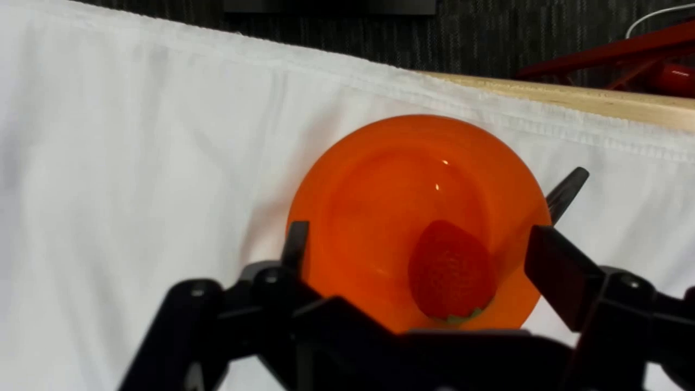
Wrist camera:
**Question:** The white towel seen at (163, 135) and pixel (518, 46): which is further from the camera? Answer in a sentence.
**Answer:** Given the white towel seen at (163, 135) and pixel (518, 46), the farther one from the lens is pixel (518, 46).

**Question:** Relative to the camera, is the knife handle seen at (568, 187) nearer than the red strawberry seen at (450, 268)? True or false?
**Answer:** false

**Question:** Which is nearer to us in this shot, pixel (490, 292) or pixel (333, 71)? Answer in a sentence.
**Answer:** In the comparison between pixel (490, 292) and pixel (333, 71), the closer to the camera is pixel (490, 292).

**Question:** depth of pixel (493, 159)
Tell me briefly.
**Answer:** Pixel (493, 159) lies at roughly 183mm from the camera.

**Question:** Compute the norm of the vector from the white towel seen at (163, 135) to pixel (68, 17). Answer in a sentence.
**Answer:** Going straight from the white towel seen at (163, 135) to pixel (68, 17) covers 81mm.

